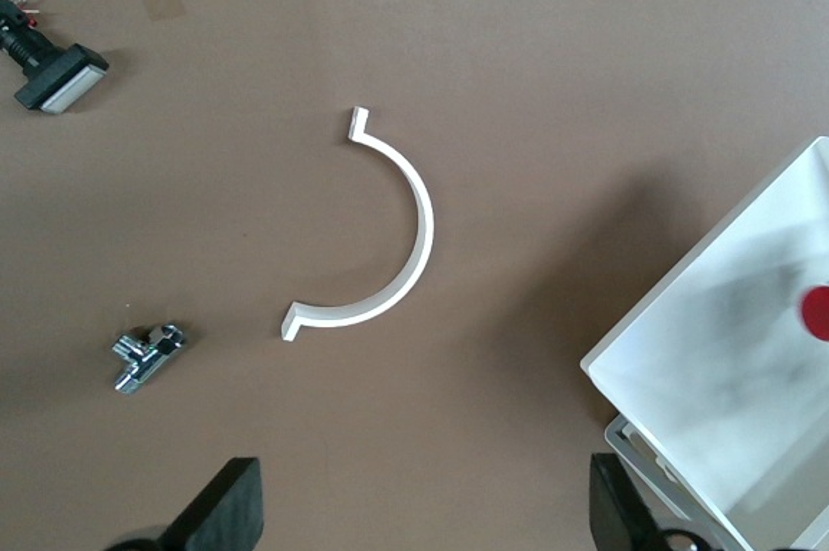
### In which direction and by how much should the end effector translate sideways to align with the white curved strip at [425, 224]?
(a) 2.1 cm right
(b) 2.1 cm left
b

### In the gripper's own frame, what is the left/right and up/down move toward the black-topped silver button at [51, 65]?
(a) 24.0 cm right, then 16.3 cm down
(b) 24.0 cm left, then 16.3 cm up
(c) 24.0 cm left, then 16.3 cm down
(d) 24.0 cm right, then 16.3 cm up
b

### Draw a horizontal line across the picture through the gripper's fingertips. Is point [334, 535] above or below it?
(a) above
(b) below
b

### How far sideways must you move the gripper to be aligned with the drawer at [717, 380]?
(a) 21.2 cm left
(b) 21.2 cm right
b

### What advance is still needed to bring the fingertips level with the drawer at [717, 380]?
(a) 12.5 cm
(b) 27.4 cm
b

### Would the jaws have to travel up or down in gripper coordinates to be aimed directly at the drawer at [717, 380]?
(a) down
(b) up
a

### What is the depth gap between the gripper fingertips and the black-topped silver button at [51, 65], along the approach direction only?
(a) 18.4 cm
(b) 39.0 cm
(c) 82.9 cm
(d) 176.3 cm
a

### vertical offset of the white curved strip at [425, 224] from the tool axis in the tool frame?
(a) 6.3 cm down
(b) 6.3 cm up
b

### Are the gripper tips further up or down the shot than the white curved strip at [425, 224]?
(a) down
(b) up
a

